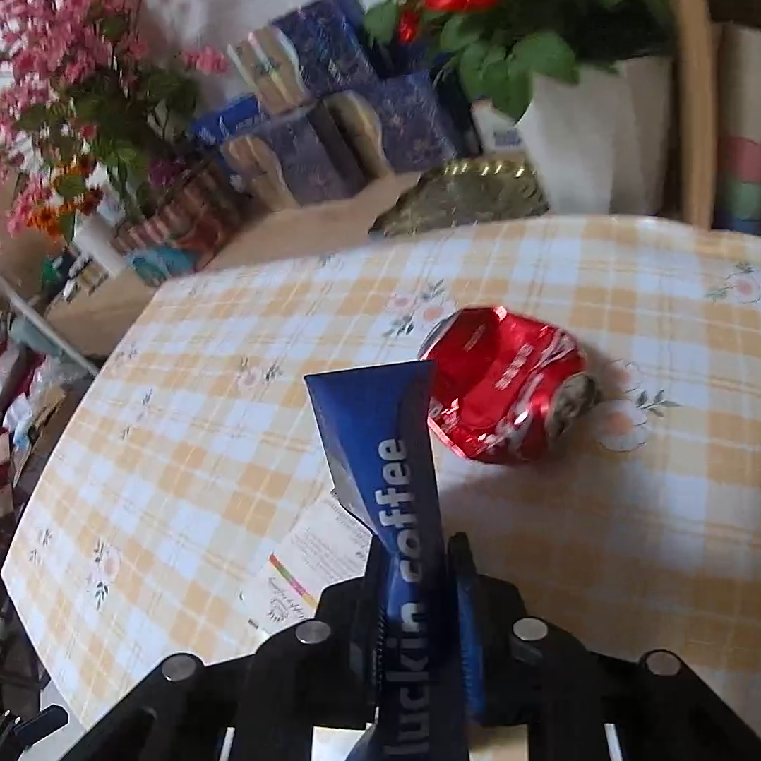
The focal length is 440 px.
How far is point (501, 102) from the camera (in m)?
0.219
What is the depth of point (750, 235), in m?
0.271
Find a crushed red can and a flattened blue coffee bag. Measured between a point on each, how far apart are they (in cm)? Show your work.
Crushed red can: at (506, 386), depth ≈ 24.1 cm
Flattened blue coffee bag: at (411, 527), depth ≈ 10.8 cm
Gap across the image ≈ 7.4 cm
Depth gap = 24.1 − 10.8 = 13.3 cm
Distance = √(gap across the image² + depth gap²) = √(7.4² + 13.3²) = 15.2 cm
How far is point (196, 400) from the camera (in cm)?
39.5
